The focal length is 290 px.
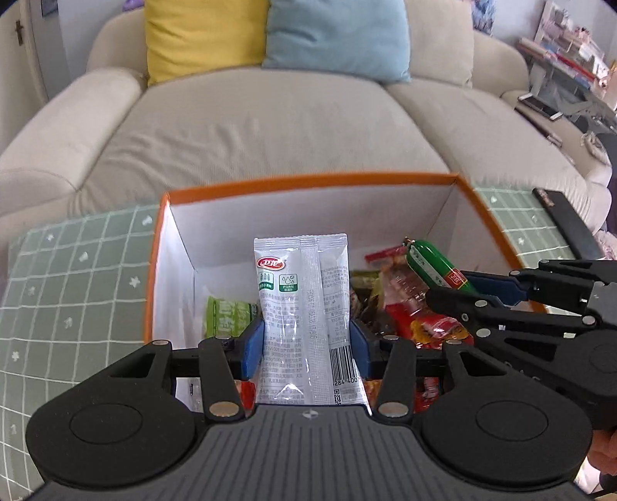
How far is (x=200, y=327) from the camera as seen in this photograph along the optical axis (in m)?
0.26

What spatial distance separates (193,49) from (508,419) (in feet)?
3.04

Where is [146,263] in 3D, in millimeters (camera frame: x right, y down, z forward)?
(-191, 6, 298)

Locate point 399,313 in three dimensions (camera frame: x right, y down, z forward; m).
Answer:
(0.088, 0.055, 0.272)

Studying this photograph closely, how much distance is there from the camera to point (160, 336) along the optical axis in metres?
0.16

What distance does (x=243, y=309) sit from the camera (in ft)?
0.75

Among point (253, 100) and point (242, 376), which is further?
point (253, 100)

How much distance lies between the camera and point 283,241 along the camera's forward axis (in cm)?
17.8

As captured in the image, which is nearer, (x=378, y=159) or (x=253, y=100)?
(x=378, y=159)

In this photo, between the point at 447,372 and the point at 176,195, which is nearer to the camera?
the point at 447,372

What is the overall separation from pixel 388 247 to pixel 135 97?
0.80m

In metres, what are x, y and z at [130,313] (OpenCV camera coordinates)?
(-0.191, 0.060, 0.259)

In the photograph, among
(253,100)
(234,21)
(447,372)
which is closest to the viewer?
(447,372)

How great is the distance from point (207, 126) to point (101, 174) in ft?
0.71

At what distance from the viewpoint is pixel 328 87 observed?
610 millimetres

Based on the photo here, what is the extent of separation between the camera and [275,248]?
0.575 feet

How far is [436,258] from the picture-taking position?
0.17 m

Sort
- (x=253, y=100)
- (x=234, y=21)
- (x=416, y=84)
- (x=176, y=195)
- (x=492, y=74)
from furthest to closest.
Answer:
(x=492, y=74)
(x=416, y=84)
(x=234, y=21)
(x=253, y=100)
(x=176, y=195)

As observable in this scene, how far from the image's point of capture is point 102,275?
0.28m

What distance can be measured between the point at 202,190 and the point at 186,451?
0.680 feet

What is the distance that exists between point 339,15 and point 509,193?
0.64 m

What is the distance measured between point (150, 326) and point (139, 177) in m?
0.35

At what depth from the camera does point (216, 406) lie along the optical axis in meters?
0.06
